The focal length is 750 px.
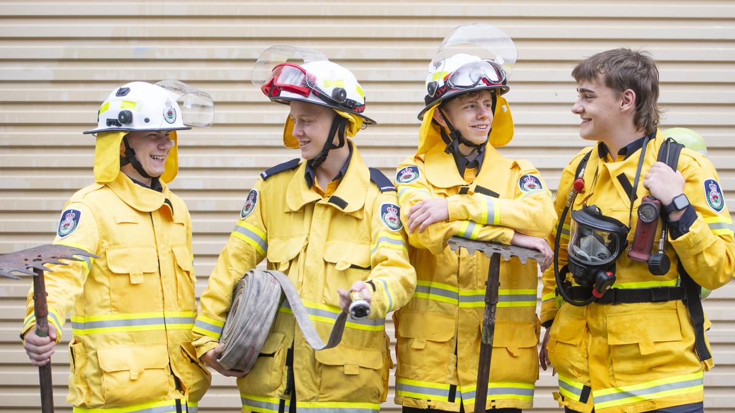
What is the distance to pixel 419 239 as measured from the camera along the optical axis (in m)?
3.57

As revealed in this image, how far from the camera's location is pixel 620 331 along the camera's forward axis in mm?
3560

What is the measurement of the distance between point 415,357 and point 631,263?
113 centimetres

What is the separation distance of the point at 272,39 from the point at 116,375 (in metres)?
3.12

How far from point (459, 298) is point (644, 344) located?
89 cm

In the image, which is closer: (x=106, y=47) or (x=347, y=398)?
(x=347, y=398)

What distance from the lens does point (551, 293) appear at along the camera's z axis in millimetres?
4130

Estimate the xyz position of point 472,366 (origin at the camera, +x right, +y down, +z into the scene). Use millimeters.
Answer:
(520, 791, 3723)

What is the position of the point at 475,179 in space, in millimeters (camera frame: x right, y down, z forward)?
(549, -137, 3841)

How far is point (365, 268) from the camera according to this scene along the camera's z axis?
3.75 m

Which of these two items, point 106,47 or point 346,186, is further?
point 106,47

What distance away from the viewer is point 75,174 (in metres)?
5.83

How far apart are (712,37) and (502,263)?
10.5 ft

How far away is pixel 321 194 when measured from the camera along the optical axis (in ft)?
12.8

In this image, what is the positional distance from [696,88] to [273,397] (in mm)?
4157

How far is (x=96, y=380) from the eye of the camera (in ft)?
11.7

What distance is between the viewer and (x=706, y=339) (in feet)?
12.1

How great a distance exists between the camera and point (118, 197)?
3.81 m

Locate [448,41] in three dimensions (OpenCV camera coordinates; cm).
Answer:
(45, -93, 421)

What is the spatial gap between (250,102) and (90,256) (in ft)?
8.96

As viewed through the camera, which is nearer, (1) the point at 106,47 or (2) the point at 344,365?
(2) the point at 344,365
